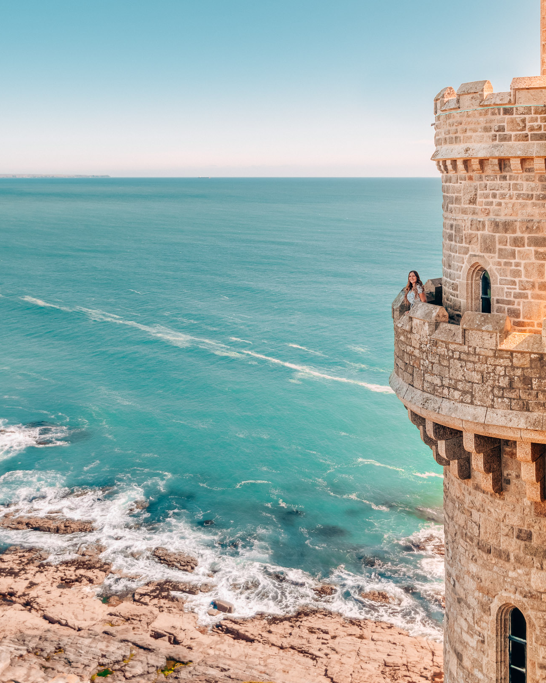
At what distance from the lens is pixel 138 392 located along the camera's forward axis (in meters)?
54.9

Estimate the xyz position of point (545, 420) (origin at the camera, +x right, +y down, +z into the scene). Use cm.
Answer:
(405, 117, 935)

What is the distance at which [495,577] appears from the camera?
36.4ft

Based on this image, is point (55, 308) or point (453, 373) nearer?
point (453, 373)

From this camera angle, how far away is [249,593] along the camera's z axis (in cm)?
3011

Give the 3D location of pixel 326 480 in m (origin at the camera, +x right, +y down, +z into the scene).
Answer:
(3.50, 9.10, 41.50)

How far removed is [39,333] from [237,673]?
5343 centimetres

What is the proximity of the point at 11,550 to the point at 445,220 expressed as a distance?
1195 inches

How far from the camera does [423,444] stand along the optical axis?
45.9 m

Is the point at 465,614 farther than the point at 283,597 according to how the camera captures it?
No

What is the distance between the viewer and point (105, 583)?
30524 mm

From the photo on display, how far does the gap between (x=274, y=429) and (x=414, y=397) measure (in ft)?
126

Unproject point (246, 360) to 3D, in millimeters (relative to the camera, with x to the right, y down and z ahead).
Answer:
(-2628, 1879, 61701)

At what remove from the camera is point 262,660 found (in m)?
25.7

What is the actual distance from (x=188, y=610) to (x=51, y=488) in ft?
48.6

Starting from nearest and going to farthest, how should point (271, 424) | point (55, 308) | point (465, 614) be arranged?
1. point (465, 614)
2. point (271, 424)
3. point (55, 308)

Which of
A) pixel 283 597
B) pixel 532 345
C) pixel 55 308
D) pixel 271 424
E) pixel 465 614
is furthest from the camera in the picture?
pixel 55 308

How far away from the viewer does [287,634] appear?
27380 millimetres

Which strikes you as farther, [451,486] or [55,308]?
[55,308]

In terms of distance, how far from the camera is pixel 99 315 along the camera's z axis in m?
77.4

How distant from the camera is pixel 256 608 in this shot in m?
29.1

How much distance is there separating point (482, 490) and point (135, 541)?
26756 millimetres

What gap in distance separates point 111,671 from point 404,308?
817 inches
